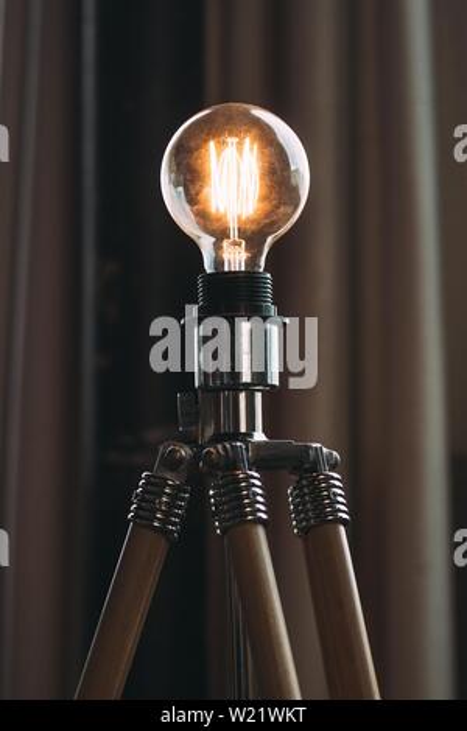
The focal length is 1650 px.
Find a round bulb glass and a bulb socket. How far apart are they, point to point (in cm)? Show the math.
Round bulb glass: pixel (235, 184), depth ≈ 101.2 cm
Bulb socket: pixel (235, 294), depth ≈ 97.2 cm
Difference across the image ≈ 7.0 cm
Depth difference = 101.2 − 97.2 = 4.0 cm
Distance = √(difference across the image² + depth difference²) = √(7.0² + 4.0²) = 8.1 cm
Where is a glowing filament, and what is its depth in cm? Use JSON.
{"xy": [234, 182], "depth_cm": 101.1}
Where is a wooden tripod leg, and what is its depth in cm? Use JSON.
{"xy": [123, 615], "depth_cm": 93.4}
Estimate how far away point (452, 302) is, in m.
1.29
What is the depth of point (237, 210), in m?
1.01
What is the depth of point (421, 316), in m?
1.25
